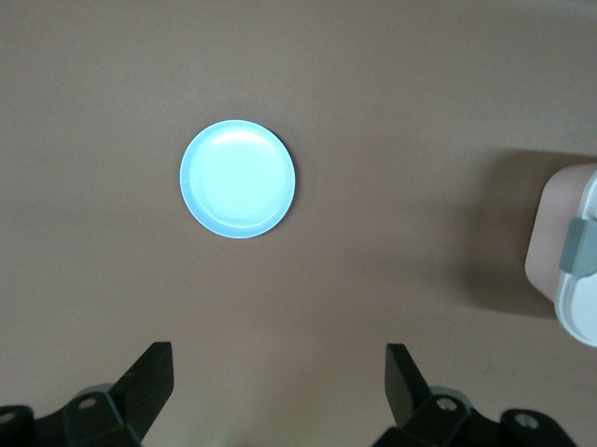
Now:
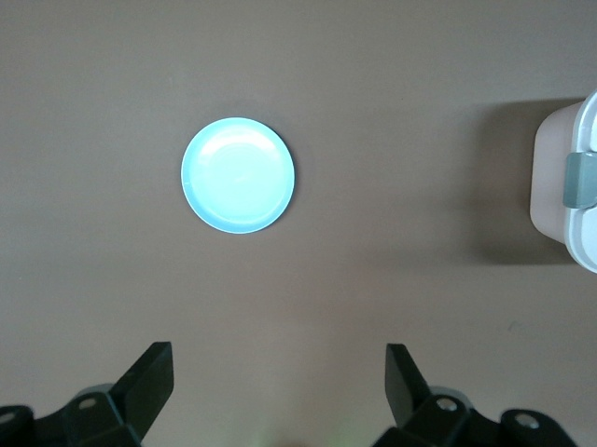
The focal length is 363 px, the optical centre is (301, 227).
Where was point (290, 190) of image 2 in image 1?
[289, 201]
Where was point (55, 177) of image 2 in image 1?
[52, 151]
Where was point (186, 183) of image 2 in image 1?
[184, 181]
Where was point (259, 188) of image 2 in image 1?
[258, 195]
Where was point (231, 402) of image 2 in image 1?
[199, 400]
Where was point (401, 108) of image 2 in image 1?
[414, 137]
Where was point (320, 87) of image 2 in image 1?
[335, 102]
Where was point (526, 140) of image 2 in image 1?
[534, 189]
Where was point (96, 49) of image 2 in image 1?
[111, 27]
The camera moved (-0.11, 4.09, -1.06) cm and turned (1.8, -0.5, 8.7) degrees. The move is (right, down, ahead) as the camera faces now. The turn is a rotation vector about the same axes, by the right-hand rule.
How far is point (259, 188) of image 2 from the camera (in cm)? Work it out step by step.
Same point in image 1: (258, 195)
Lens distortion: small
Without the rotation = (258, 195) rotated by (-1.8, 0.5, -8.7) degrees = (258, 213)
Parallax in y = 213 - 188 = 25 px
Pixels from centre = 213 - 227 = -14 px
Depth = (focal length · move down - pixels from centre · move ahead) / parallax = (363 · 4.09 - (-14) · (-1.06)) / 25 = (1484.67 - 14.84) / 25 = 1469.83 / 25 = 58.8 cm
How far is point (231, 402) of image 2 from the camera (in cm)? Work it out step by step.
Same point in image 1: (199, 400)
Lens distortion: small
Without the rotation = (199, 400) rotated by (-1.8, 0.5, -8.7) degrees = (229, 427)
Parallax in y = 427 - 402 = 25 px
Pixels from centre = 427 - 227 = 200 px
Depth = (focal length · move down - pixels from centre · move ahead) / parallax = (363 · 4.09 - 200 · (-1.06)) / 25 = (1484.67 - (-212)) / 25 = 1696.67 / 25 = 67.9 cm
